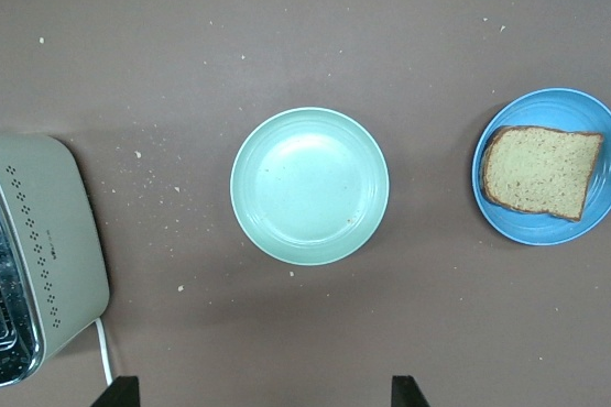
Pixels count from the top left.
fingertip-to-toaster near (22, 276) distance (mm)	329
